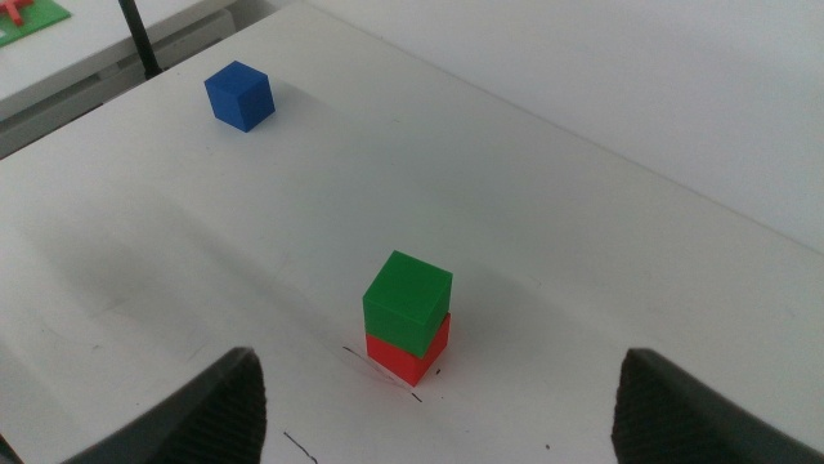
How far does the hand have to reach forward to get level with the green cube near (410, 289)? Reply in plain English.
The remaining forward travel before the fingers are even with the green cube near (410, 289) is 0.280 metres.
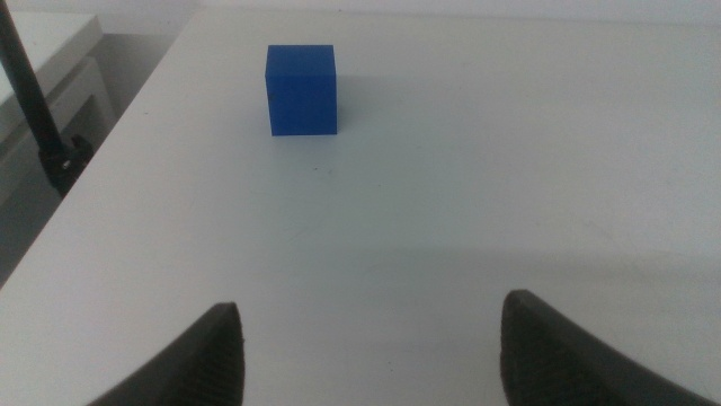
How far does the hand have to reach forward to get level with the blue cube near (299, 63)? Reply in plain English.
The remaining forward travel before the fingers are even with the blue cube near (299, 63) is 0.287 metres.
